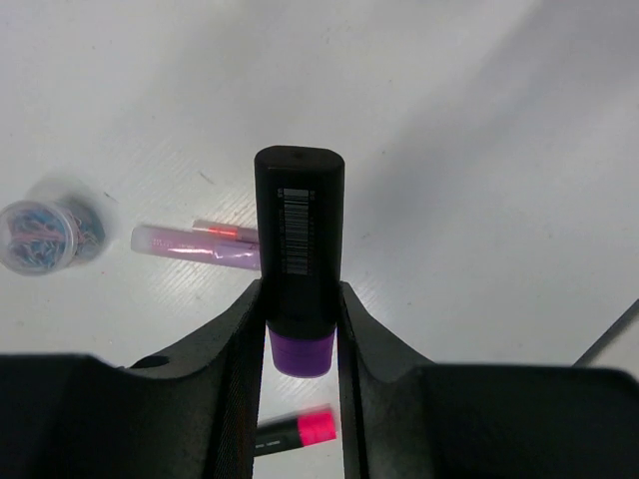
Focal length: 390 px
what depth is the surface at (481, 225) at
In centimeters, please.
36.2 centimeters

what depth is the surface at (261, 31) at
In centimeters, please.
33.8 centimeters

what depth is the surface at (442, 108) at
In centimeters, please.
35.1 centimeters

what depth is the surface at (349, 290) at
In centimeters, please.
13.2 centimeters

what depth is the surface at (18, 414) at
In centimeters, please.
3.1 centimeters

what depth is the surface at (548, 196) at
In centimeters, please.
36.3 centimeters

